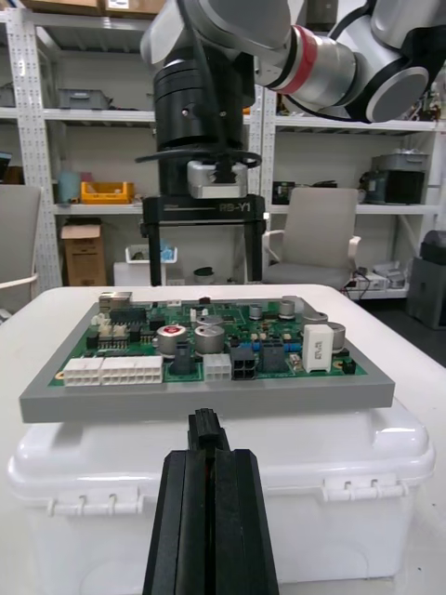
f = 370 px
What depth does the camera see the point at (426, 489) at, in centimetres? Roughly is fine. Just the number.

31

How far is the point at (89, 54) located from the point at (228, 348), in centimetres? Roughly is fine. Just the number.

311

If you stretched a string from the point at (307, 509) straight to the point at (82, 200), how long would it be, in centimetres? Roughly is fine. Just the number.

263

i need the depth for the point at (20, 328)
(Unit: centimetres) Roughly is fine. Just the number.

65

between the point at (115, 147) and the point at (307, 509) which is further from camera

point at (115, 147)

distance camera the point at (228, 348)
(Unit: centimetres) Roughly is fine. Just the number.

24

